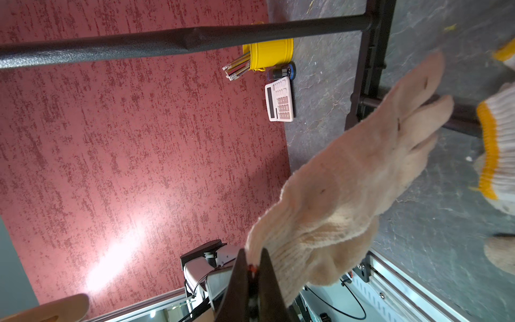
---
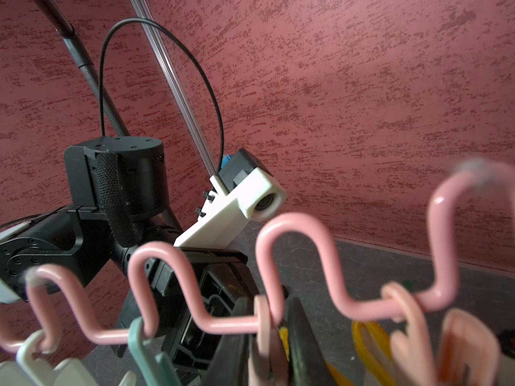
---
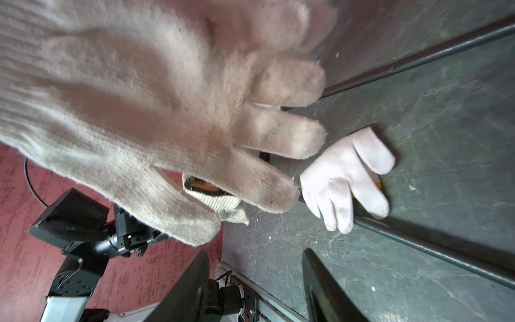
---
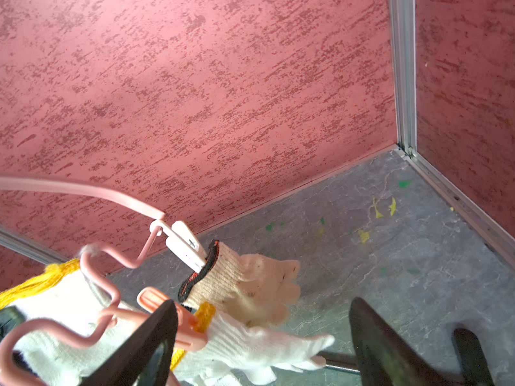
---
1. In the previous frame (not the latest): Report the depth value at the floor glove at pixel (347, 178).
0.255 m
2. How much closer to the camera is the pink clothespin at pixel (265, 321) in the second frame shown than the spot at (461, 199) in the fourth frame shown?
0.390 m
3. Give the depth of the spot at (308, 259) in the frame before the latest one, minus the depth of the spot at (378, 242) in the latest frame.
-0.370 m
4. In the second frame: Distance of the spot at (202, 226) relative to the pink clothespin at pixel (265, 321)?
0.097 m
